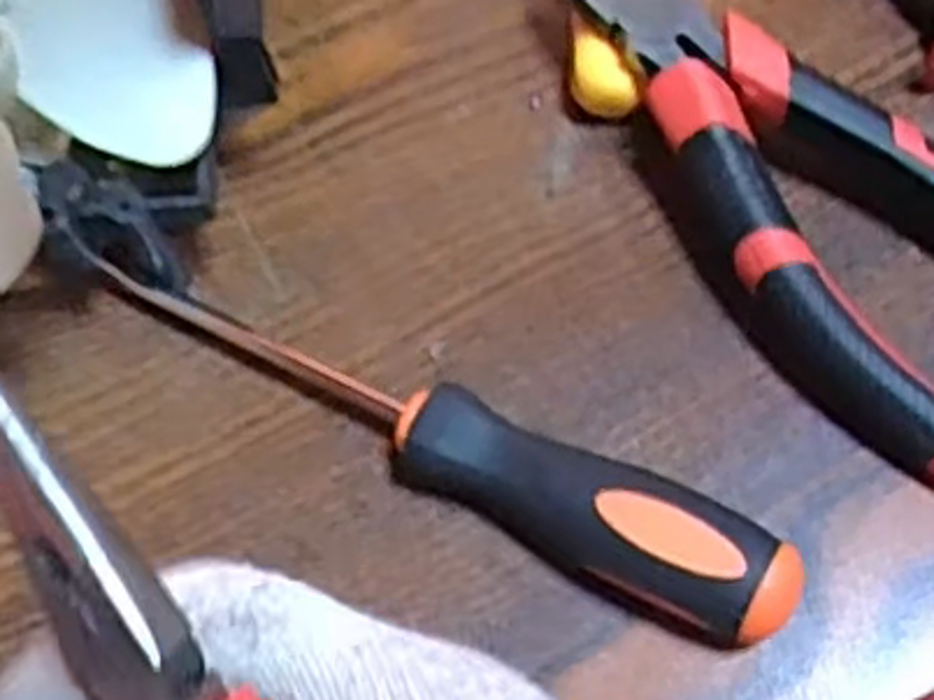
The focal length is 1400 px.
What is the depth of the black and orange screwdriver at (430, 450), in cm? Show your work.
Opposite edges: (80, 255), (799, 606)
Physical size across the view ≈ 18.1 cm
Size in the image = √((799 - 80)² + (606 - 255)²) = 800 px
Distance from the camera = focal length · physical size / size in the image = 1400 · 18.1 / 800 = 31.7 cm
